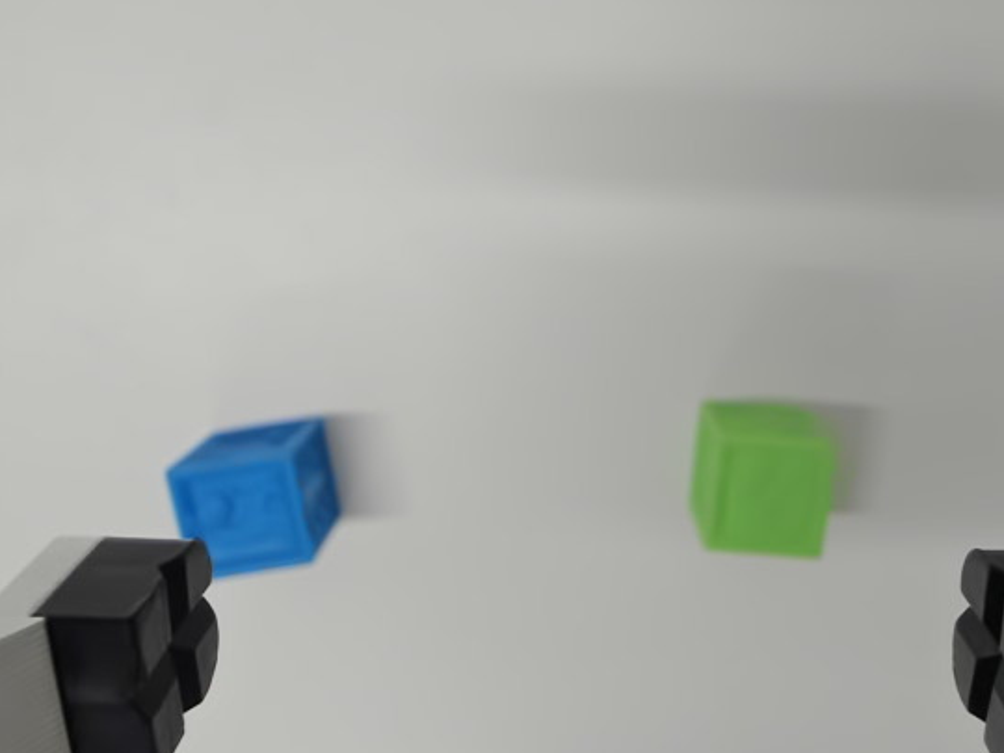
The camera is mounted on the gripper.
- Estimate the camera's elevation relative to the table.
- ~0.445 m
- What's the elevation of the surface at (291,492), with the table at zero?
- ~0.057 m
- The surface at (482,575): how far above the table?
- ~0.000 m
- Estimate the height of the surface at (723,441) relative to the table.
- ~0.052 m
